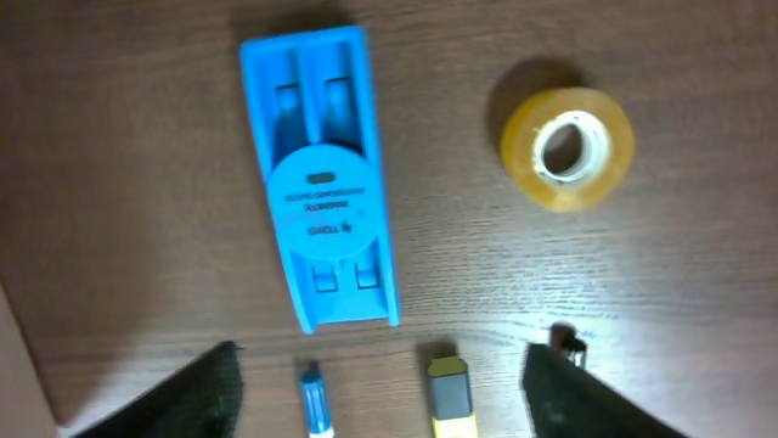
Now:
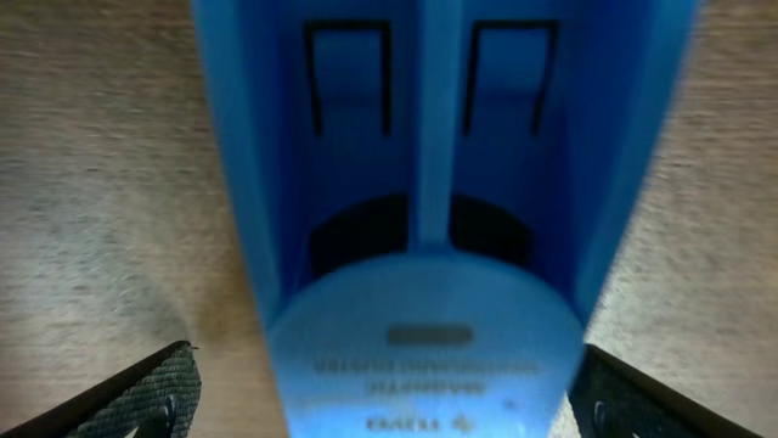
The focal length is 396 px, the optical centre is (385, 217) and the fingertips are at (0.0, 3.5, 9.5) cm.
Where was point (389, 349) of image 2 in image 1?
[308, 186]
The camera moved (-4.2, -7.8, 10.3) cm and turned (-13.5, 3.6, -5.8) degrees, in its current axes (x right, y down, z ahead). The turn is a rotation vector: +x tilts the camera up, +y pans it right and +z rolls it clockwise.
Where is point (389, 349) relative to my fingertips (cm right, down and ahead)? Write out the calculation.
In image 1: (308, 186)
Lens distortion: small
Corrected for the turn = (308, 186) rotated by (13.5, -3.6, 5.8) degrees = (286, 78)
Shift in y = 78 - 349 = -271 px
Pixels from centre = 78 - 217 = -139 px
Depth = (focal length * move down - pixels from centre * move ahead) / shift = (396 * (-7.8) - (-139) * 10.3) / (-271) = (-3088.8 - (-1431.7)) / (-271) = -1657.1 / (-271) = 6.1 cm
Right of the camera = (x - centre x) * depth / focal length = (389 - 385) * 6.1 / 396 = 0.1 cm
Down from the camera = (y - centre y) * depth / focal length = (349 - 217) * 6.1 / 396 = 2.0 cm
From the fingertips = (right, down, depth) - fingertips = (0.1, 2.0, 6.1) - (0.0, 3.5, 9.5) = (0.1, -1.5, -3.4) cm
Would the fingertips close on that exact spot? no
